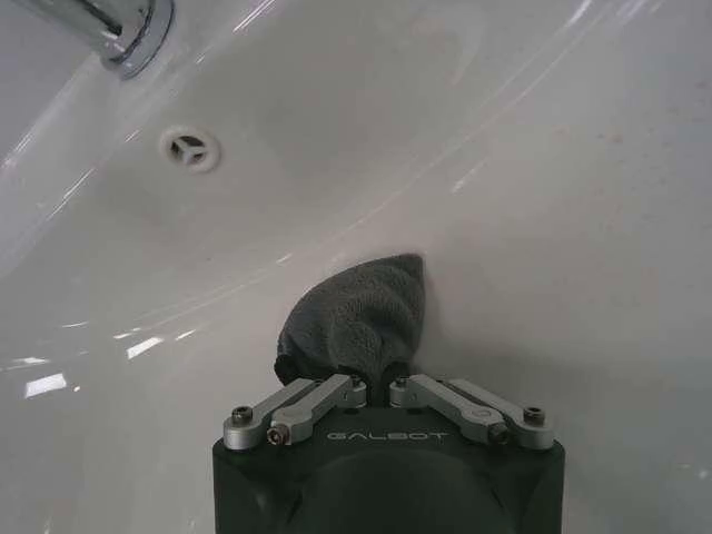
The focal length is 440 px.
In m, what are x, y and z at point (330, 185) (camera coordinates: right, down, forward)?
(-0.010, -0.044, 0.226)

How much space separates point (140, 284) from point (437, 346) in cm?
19.5

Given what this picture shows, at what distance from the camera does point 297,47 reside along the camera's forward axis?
0.591 feet

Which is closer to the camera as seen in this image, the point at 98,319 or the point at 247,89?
the point at 247,89

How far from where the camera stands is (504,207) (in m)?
0.204

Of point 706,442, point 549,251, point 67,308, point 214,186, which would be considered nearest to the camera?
point 706,442

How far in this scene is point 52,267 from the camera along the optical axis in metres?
0.271

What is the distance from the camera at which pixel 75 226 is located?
0.814 ft

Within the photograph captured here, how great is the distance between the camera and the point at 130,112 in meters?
0.215

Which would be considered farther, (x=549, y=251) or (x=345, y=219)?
(x=345, y=219)

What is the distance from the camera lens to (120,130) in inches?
8.53

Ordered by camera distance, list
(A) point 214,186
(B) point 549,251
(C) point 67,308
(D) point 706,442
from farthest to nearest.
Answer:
(C) point 67,308 > (A) point 214,186 > (B) point 549,251 > (D) point 706,442

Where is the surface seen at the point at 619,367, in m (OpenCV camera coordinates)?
(0.109, 0.040, 0.174)

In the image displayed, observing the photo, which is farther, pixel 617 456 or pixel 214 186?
pixel 214 186

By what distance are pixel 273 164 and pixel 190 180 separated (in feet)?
0.152

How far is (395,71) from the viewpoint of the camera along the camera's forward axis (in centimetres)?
18.7

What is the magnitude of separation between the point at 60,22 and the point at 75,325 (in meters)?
0.188

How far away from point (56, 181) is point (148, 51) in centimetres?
9.7

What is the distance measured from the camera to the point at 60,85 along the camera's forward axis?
0.269 m

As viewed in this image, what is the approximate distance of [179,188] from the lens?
0.232 m

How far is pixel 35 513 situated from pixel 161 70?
307mm

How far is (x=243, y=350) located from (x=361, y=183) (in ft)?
0.429

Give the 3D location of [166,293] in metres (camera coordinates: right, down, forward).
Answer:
(-0.121, 0.016, 0.286)
